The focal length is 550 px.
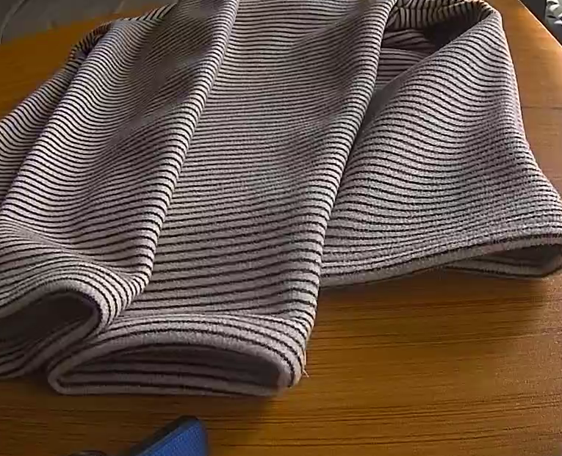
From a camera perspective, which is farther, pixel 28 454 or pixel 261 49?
pixel 261 49

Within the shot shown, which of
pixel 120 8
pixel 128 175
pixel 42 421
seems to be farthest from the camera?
pixel 120 8

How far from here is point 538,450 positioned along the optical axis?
13.8cm

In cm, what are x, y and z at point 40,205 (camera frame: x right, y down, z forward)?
(-11.2, -1.3, 23.7)

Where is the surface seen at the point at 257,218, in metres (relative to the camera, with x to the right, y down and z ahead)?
(-0.009, -0.004, 0.203)

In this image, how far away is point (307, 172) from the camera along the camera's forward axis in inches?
8.55

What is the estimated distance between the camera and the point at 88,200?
22.9 centimetres

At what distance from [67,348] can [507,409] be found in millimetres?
141

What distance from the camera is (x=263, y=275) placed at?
185mm

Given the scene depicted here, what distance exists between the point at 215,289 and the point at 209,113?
113 millimetres

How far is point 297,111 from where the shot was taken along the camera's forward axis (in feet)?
0.88

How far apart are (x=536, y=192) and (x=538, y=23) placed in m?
0.27

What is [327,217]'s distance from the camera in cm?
19.8

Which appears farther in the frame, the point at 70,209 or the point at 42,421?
the point at 70,209

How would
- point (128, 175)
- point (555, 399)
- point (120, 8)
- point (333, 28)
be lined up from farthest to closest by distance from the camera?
point (120, 8)
point (333, 28)
point (128, 175)
point (555, 399)

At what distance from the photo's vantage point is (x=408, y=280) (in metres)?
0.20

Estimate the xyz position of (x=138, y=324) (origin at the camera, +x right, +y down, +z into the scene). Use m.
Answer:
(-0.044, 0.028, 0.162)

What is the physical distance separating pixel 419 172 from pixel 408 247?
4.6cm

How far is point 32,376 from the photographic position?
0.605 ft

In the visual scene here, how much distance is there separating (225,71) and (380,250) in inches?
6.06

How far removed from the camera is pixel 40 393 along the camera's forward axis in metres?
0.18

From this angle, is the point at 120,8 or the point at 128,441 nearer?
the point at 128,441

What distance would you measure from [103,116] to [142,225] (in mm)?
120
